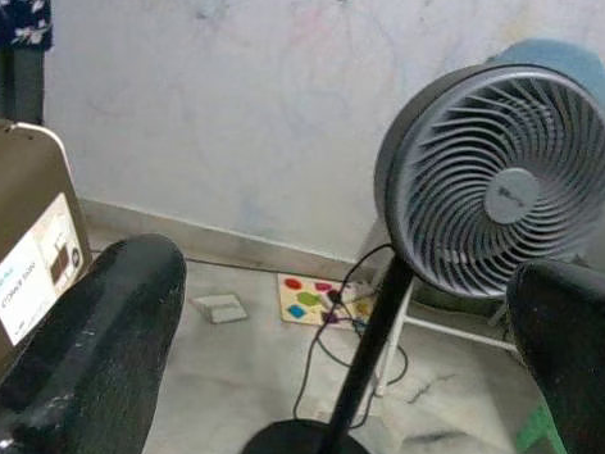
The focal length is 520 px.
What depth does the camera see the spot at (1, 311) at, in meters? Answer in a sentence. The spot at (1, 311) lies at roughly 0.24 m from the camera.
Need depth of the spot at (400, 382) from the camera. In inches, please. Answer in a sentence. The distance from the camera to the spot at (400, 382) is 47 in.
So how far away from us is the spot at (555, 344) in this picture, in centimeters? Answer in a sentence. The range from the camera to the spot at (555, 344) is 9 cm.
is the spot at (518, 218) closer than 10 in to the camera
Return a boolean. False
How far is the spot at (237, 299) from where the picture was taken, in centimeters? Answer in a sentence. The camera is separated from the spot at (237, 299) by 130 cm.
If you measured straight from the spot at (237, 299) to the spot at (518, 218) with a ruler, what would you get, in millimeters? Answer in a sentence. The direct distance between the spot at (237, 299) and the spot at (518, 218) works out to 869 mm.
